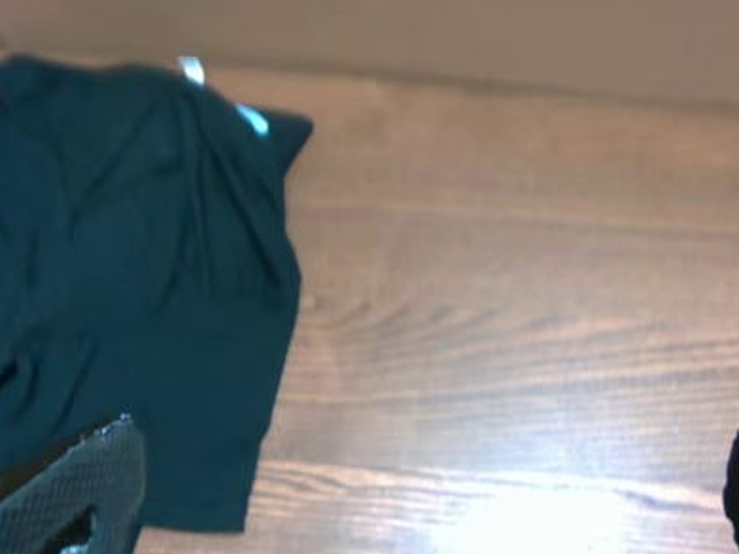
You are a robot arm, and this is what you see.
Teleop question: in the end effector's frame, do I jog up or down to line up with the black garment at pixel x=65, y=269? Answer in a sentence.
To aim directly at the black garment at pixel x=65, y=269, the end effector must shift, in its own frame, down.
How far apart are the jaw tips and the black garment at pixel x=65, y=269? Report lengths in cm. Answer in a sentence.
Measured from the fingertips, the black garment at pixel x=65, y=269 is 40.5 centimeters away.
